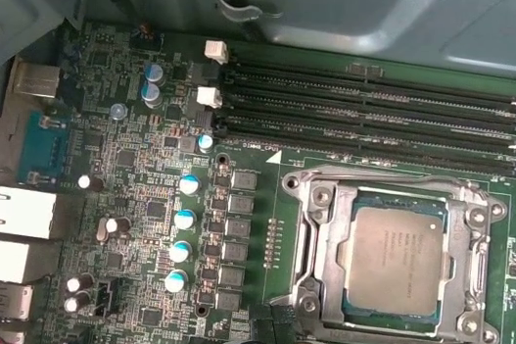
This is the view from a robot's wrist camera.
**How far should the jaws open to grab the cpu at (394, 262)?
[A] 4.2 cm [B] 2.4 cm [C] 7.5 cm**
A

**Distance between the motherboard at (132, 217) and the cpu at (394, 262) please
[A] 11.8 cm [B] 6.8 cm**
A

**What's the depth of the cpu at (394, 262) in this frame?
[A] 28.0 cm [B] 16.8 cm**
B

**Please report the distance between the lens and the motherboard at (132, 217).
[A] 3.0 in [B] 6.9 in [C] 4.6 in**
B

